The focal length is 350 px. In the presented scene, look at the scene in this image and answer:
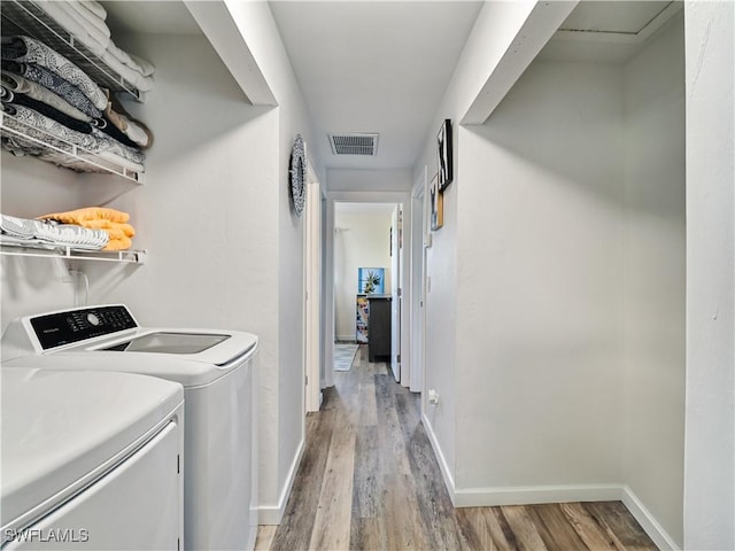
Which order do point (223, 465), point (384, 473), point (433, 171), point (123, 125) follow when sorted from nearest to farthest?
point (223, 465)
point (123, 125)
point (384, 473)
point (433, 171)

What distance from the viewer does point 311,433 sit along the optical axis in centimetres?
259

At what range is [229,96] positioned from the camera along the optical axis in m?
1.57

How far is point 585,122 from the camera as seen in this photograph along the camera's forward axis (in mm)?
1785

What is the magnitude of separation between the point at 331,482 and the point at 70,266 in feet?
5.52

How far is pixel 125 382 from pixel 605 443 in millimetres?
2154

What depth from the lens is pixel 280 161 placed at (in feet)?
5.30

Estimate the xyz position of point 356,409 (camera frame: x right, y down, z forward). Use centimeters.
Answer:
(-10, 118, 308)

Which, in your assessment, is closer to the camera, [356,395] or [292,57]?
[292,57]

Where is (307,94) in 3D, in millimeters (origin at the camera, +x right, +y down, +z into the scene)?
(-376, -1127, 2174)

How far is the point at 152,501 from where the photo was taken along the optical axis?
70 centimetres

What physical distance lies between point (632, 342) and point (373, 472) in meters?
1.58

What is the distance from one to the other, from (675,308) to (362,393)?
265 cm

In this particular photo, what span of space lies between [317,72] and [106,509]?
2.04 metres

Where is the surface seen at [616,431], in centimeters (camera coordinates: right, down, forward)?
(129, 81, 182)

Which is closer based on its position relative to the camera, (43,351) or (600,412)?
(43,351)

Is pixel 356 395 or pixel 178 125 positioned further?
pixel 356 395

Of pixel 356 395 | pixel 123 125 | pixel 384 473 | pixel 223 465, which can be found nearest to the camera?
pixel 223 465

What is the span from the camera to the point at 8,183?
1.20 metres

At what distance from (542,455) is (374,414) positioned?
146 centimetres

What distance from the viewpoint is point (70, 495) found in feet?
1.71

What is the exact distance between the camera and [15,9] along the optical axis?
1.07m

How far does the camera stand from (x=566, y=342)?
5.90 feet
